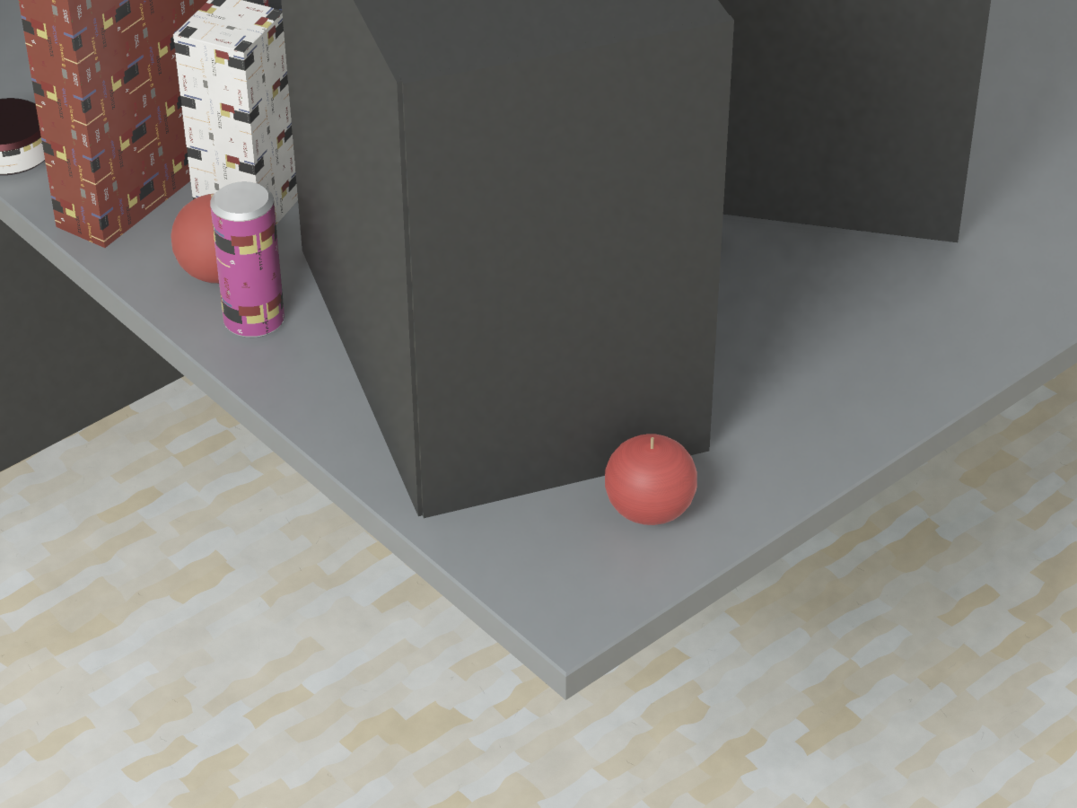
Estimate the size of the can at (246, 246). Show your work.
True size: about 13.9 cm
Endpoints: (239, 181), (257, 337)
Size in the image = sqrt((257 - 239)^2 + (337 - 181)^2) = 157 px
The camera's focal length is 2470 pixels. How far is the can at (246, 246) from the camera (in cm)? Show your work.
Distance from the camera = focal length * true size / size in the image = 2470 * 13.9 / 157 = 218.7 cm
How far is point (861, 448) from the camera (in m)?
2.030
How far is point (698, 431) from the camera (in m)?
2.009
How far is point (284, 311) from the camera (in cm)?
215.0
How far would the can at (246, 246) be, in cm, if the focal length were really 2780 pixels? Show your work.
Distance from the camera = focal length * true size / size in the image = 2780 * 13.9 / 157 = 246.1 cm
